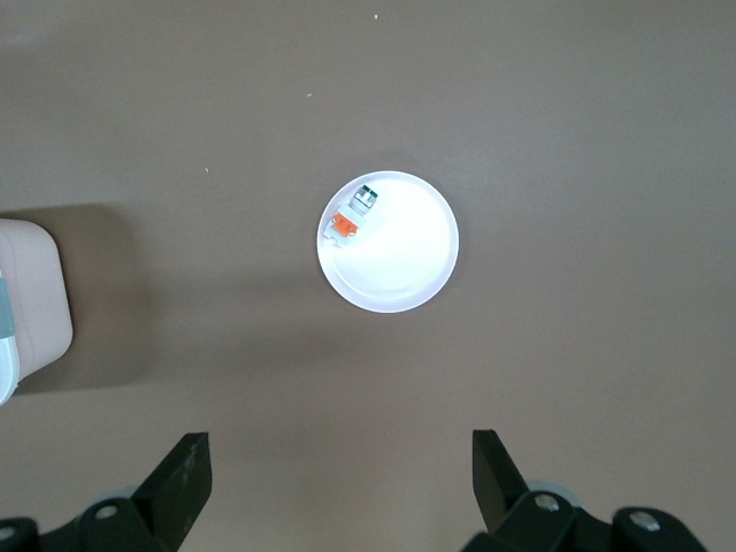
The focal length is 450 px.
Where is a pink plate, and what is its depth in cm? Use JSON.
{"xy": [397, 259], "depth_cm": 60.0}
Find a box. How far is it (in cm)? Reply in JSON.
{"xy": [29, 299], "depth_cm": 52.4}
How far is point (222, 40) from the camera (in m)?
0.569
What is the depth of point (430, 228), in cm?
59.3
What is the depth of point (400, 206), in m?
0.590
